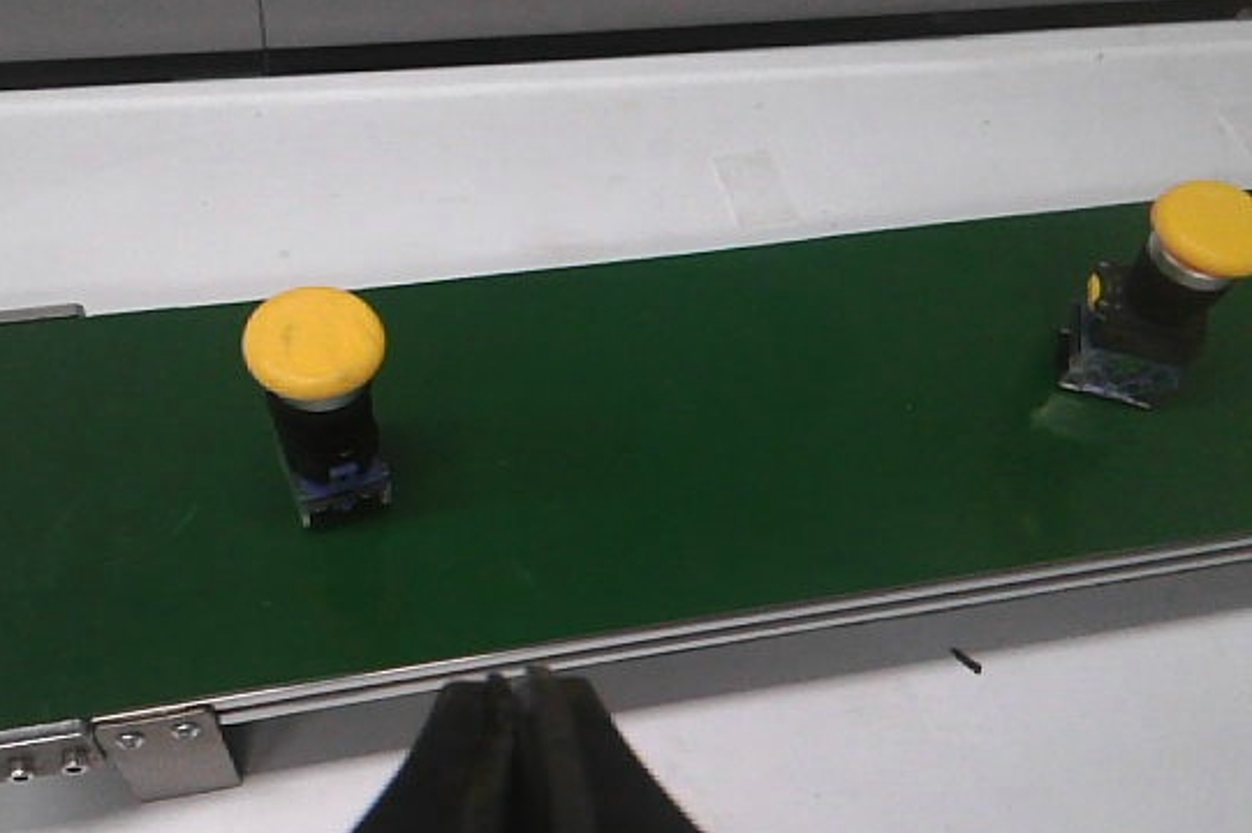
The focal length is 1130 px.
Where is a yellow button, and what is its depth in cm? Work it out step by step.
Pixel: (313, 338)
Opposite edges: (244, 343), (385, 343)
Apparent size = 385 − 244 = 141 px
Real size ≈ 3.7 cm
Depth = focal length × real size ÷ apparent size = 1130 × 3.7 ÷ 141 = 29.7 cm
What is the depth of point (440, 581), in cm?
35.1
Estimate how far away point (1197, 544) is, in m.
0.377
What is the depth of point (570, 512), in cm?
36.7
